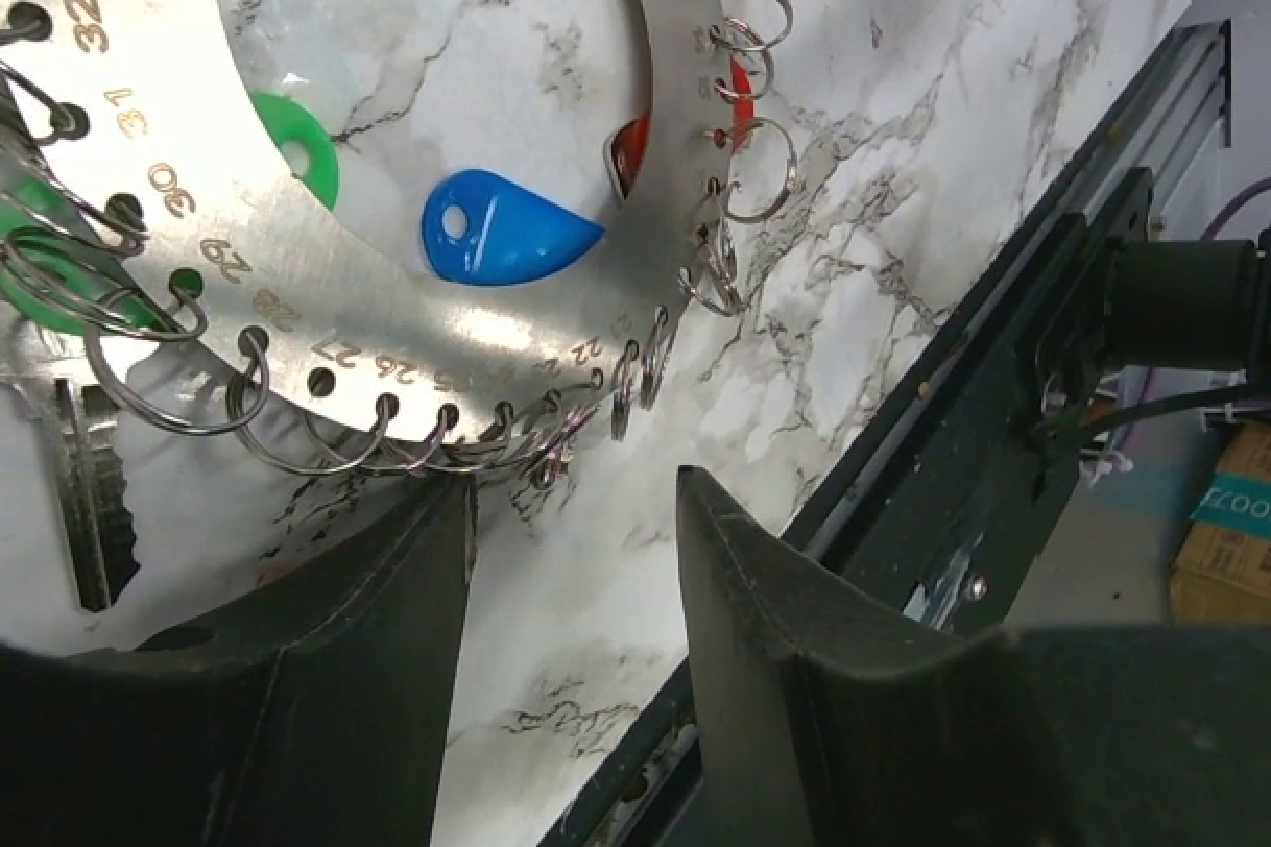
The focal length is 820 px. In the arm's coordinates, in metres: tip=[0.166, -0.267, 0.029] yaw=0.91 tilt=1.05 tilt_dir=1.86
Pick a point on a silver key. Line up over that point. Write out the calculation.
Silver key: at (15, 353)
Going straight down, the gripper lands at: (518, 474)
Error right in the picture ≈ -0.079 m
Error up in the picture ≈ 0.027 m
Picture right, in the arm's axes = (cos(yaw), sin(yaw)) = (cos(0.91), sin(0.91)) = (0.614, 0.790)
Picture up, in the arm's axes = (-sin(yaw), cos(yaw)) = (-0.790, 0.614)
Move = error right * picture right + error up * picture up = -0.079 * (0.614, 0.790) + 0.027 * (-0.790, 0.614) = (-0.070, -0.046) m
Goal = tip + move = (0.166, -0.267) + (-0.070, -0.046) = (0.096, -0.313) m
Length of the move = sqrt((-0.070)^2 + (-0.046)^2) = 0.084 m
Lined up before moving (within 0.02 m)? 0.084 >= 0.02, so no
